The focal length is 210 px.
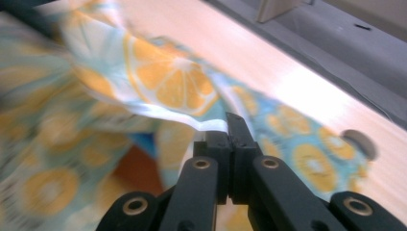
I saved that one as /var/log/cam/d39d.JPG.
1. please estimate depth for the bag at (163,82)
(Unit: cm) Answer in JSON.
{"answer_cm": 15}
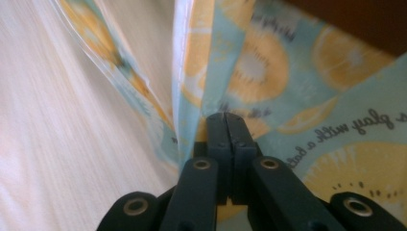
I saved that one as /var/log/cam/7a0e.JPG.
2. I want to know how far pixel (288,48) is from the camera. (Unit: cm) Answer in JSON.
{"answer_cm": 11}
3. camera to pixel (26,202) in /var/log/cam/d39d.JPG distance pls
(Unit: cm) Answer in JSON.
{"answer_cm": 20}
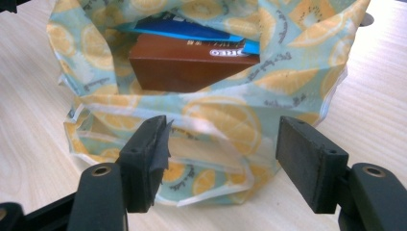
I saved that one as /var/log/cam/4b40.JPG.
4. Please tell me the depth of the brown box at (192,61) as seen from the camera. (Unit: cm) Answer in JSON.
{"answer_cm": 21}
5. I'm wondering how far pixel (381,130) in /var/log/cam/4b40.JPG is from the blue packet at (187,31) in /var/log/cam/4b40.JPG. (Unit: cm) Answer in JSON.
{"answer_cm": 22}
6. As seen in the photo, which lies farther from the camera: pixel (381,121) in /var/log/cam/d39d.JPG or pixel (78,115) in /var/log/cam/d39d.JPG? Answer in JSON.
{"answer": "pixel (381,121) in /var/log/cam/d39d.JPG"}
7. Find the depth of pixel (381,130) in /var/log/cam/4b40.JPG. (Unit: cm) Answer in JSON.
{"answer_cm": 20}
